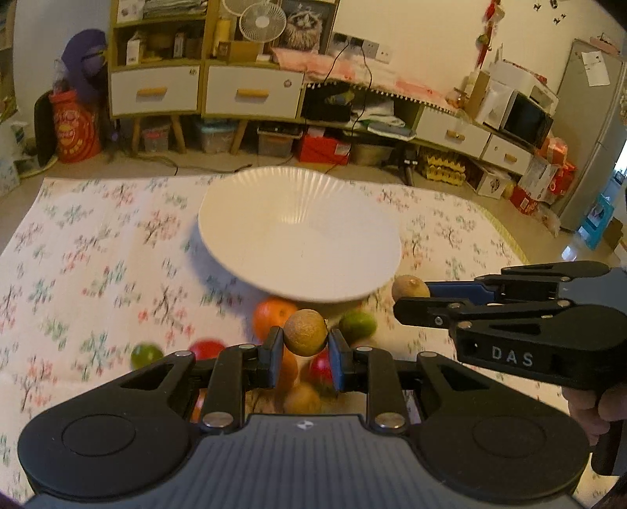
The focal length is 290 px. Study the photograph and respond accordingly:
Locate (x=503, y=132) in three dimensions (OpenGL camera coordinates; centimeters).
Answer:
(110.4, 75.5, -121.6)

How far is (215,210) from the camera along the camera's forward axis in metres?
0.286

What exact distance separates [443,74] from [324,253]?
152.7 centimetres

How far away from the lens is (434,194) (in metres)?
0.488

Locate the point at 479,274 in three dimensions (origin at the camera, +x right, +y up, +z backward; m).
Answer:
(0.239, -0.008, -0.352)

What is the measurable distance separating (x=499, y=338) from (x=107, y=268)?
1.052ft

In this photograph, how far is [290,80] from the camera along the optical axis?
938 mm

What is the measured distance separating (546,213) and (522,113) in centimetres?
77.0

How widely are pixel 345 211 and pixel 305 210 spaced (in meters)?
0.048

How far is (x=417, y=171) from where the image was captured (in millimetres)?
1377

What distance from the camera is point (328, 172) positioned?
118.3cm

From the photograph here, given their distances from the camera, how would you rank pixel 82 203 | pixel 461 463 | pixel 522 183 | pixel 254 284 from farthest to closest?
pixel 522 183
pixel 82 203
pixel 254 284
pixel 461 463

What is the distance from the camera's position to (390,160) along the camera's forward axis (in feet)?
4.331

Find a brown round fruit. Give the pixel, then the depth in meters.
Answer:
(305, 332), 0.142 meters

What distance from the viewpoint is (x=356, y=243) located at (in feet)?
1.064

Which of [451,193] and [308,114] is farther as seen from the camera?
[451,193]

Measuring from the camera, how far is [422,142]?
1.207 m

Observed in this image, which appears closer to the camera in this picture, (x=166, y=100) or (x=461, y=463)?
(x=461, y=463)

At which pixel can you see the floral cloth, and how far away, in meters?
[78,255], 0.251 meters
